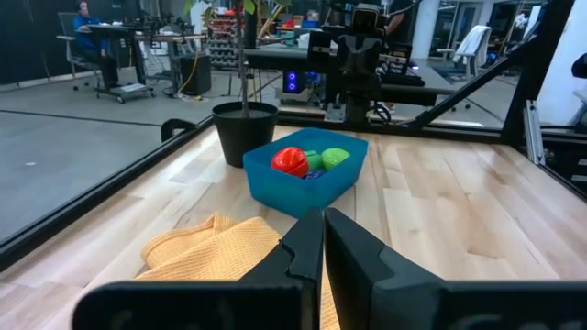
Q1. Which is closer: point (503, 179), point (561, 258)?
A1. Point (561, 258).

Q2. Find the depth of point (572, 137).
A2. 78.3cm.

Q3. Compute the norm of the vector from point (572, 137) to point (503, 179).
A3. 41.9cm.

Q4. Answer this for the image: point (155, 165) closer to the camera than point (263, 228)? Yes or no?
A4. No.

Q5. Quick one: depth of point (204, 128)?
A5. 75.4cm.

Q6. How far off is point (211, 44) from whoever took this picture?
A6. 364.1cm.

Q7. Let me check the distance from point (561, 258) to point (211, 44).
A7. 390.8cm.

